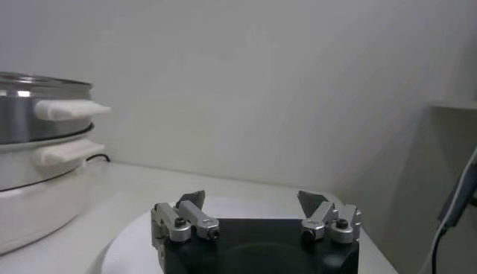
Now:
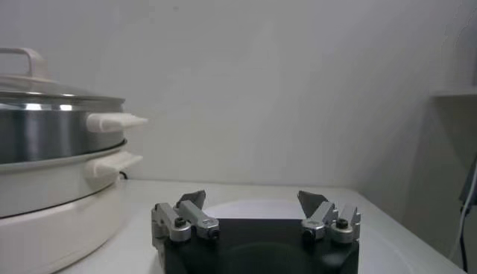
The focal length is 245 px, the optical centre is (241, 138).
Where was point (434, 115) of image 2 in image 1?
[430, 125]
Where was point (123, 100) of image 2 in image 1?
[90, 87]
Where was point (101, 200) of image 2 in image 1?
[55, 187]
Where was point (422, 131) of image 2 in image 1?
[414, 140]
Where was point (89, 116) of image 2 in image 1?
[38, 103]
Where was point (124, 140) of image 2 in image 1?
[90, 126]
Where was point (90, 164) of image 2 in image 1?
[38, 152]
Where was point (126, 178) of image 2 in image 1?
[107, 160]
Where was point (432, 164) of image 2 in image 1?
[421, 176]
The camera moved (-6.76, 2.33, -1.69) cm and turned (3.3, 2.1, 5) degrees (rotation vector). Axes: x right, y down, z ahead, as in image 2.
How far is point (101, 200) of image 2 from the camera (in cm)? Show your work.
Same point in image 1: (55, 187)
Lens distortion: small
With the camera's turn undone = (55, 187) rotated by (-3.3, -2.1, -5) degrees = (43, 221)
Shift in x = 43 - 101 = -58 px
Pixels from centre = 43 - 241 = -198 px
Depth = (focal length × move right - pixels from centre × move ahead) / shift = (245 × (-6.76) - (-198) × (-1.69)) / (-58) = (-1656.2 - 334.62) / (-58) = -1990.82 / (-58) = 34.3 cm
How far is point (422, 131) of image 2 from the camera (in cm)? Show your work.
Same point in image 1: (414, 140)
Lens distortion: small
With the camera's turn undone = (414, 140) rotated by (-3.3, -2.1, -5) degrees = (401, 140)
Shift in x = 401 - 422 = -21 px
Pixels from centre = 401 - 241 = 160 px
Depth = (focal length × move right - pixels from centre × move ahead) / shift = (245 × (-6.76) - 160 × (-1.69)) / (-21) = (-1656.2 - (-270.4)) / (-21) = -1385.8 / (-21) = 66.0 cm
